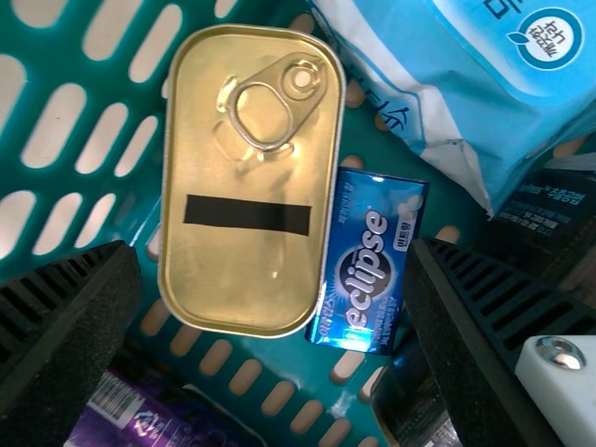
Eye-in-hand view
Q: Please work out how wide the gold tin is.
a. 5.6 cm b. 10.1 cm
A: a
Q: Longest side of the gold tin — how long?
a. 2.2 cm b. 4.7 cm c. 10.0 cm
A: c
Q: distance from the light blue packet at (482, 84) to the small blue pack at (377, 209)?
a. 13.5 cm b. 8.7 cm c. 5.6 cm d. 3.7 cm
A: c
